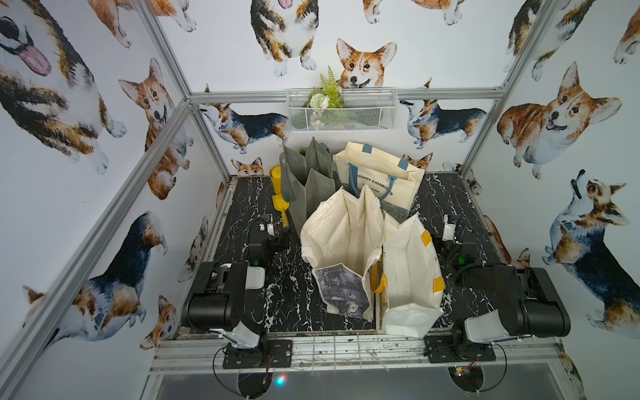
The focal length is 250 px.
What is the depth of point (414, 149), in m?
1.17
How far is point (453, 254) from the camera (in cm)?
75.1
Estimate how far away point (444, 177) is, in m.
1.24
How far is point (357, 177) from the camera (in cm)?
100.8
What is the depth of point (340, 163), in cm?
98.2
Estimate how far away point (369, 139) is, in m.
1.13
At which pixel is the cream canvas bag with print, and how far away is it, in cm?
(343, 235), 93.1 cm
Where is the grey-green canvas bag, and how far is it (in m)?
(309, 175), 0.852 m
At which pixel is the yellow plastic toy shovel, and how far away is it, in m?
(281, 204), 1.123 m
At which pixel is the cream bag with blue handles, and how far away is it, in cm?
(395, 180), 90.4 cm
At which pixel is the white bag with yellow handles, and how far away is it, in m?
(409, 279), 0.893 m
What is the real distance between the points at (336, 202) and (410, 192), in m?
0.30
